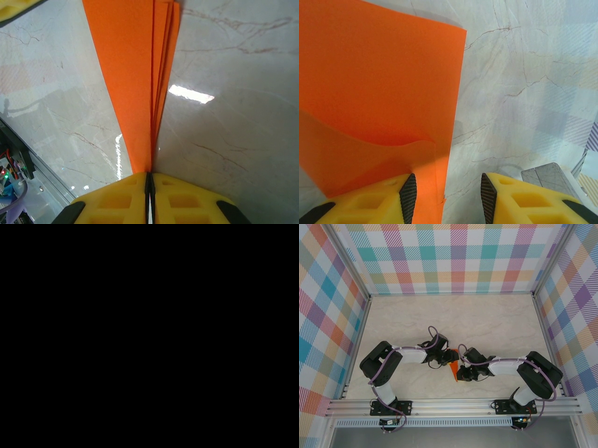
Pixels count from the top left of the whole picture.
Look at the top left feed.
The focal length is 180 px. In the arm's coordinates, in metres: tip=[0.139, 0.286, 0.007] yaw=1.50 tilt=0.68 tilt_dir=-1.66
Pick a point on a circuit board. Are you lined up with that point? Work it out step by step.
Circuit board: pixel (9, 177)
Going straight down, the gripper lands at: (152, 179)
Gap right in the image ~ -0.346 m
Gap up in the image ~ -0.198 m
Image right, in the arm's axes = (cos(yaw), sin(yaw)) = (cos(1.50), sin(1.50)) = (0.071, 0.997)
Image up, in the arm's axes = (-sin(yaw), cos(yaw)) = (-0.997, 0.071)
Move = gap right * image right + gap up * image up = -0.346 * (0.071, 0.997) + (-0.198) * (-0.997, 0.071) = (0.173, -0.359) m
Target = tip + move = (0.139, 0.286) + (0.173, -0.359) = (0.312, -0.073) m
Distance to move = sqrt(0.173**2 + (-0.359)**2) = 0.399 m
Lined up (within 0.02 m)? 0.399 >= 0.02, so no
